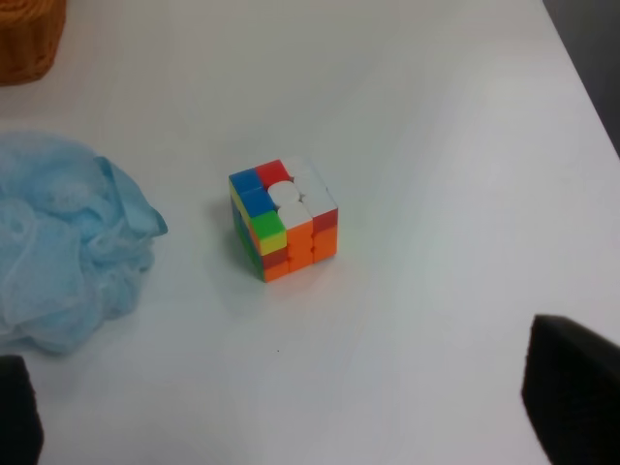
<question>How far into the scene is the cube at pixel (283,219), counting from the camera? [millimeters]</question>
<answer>318</answer>
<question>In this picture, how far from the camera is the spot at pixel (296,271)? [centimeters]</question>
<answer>35.5</answer>
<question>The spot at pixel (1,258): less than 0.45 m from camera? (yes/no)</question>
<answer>yes</answer>
